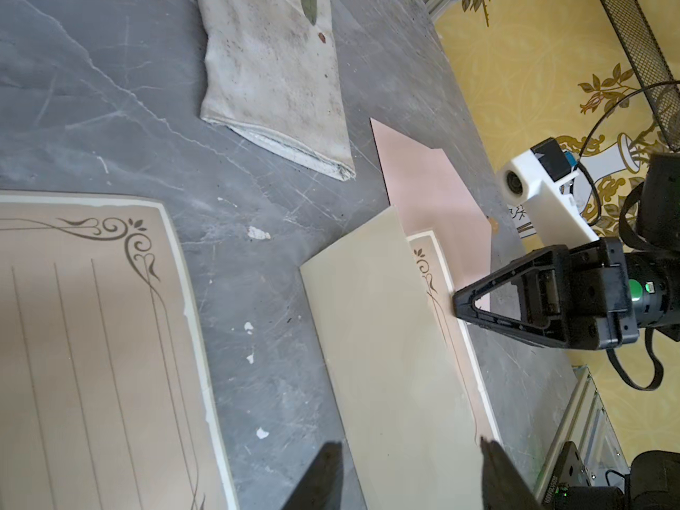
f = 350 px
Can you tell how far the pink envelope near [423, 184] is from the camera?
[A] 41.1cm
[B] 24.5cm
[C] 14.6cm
[A] 41.1cm
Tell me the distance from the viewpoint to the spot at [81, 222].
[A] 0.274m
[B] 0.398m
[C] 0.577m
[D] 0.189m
[D] 0.189m
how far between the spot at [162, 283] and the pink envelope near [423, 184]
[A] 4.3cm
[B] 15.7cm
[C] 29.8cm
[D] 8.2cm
[C] 29.8cm
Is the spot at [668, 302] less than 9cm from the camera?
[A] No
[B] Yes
[A] No
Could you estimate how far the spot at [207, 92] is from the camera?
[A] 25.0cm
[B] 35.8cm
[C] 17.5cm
[A] 25.0cm
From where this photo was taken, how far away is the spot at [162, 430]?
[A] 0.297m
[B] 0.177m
[B] 0.177m
